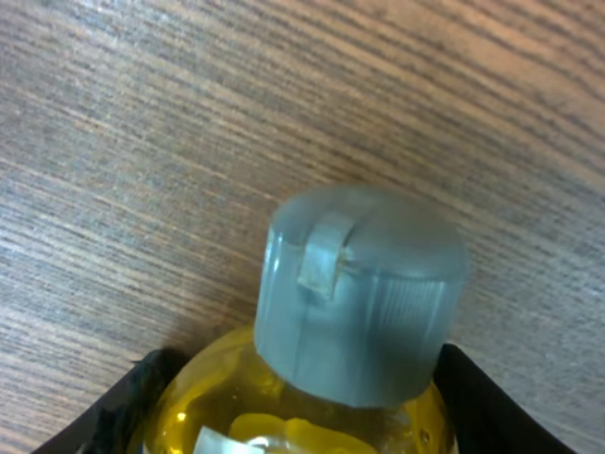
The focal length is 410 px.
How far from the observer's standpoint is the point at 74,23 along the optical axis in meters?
0.082

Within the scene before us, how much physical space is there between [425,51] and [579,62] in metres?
0.032

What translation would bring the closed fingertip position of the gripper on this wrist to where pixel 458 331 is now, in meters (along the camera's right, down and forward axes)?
(0.035, -0.009, 0.002)

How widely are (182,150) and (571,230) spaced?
88 millimetres

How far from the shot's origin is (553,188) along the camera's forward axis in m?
0.087

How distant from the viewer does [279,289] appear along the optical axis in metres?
0.074

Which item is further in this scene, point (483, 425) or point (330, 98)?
point (330, 98)

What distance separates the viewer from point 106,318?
0.099 meters

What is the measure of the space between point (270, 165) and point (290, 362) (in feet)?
0.133

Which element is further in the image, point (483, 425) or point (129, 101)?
point (129, 101)

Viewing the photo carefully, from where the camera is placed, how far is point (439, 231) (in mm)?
86

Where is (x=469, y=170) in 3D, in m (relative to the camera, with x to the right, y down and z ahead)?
(0.036, -0.012, 0.087)

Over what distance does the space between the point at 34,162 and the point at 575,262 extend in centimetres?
12.3

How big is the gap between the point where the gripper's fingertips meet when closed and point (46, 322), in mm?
65

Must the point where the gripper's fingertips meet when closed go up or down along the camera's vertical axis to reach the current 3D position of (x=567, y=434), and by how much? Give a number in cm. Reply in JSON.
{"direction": "down", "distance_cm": 2.1}

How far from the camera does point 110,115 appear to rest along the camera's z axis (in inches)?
3.40

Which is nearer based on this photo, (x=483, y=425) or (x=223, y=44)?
(x=483, y=425)

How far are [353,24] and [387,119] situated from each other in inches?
0.77

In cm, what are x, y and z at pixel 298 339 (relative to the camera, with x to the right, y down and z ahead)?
(-0.1, 2.0, 7.2)

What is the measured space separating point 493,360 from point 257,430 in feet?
0.206

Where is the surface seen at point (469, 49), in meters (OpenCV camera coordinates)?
(0.033, -0.035, 0.080)

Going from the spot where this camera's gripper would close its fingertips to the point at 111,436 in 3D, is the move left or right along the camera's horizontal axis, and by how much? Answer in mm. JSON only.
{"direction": "left", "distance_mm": 31}

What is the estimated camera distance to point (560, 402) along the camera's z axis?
0.102 meters

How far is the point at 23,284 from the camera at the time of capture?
0.097 metres

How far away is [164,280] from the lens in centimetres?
9.6
